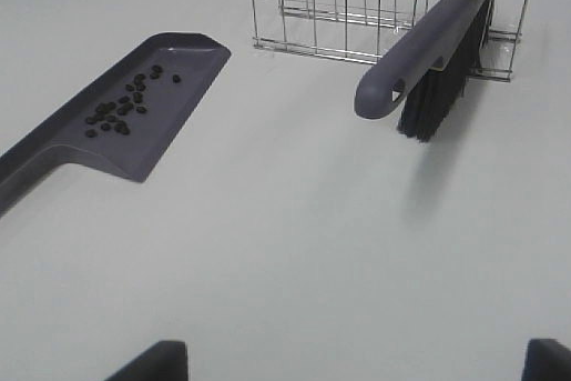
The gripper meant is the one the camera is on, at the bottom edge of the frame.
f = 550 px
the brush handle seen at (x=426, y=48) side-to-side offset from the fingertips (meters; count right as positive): 0.063
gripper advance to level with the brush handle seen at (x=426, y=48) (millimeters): 350
